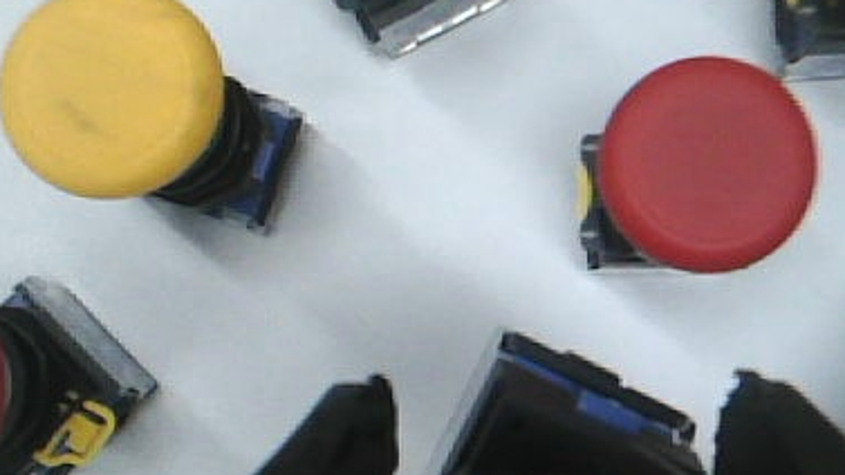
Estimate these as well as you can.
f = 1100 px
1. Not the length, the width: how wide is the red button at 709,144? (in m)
Approx. 0.037 meters
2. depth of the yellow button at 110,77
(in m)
Approx. 0.192 meters
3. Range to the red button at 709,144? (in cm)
Approx. 19.1 centimeters
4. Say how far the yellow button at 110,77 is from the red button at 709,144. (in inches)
Approx. 4.1 inches
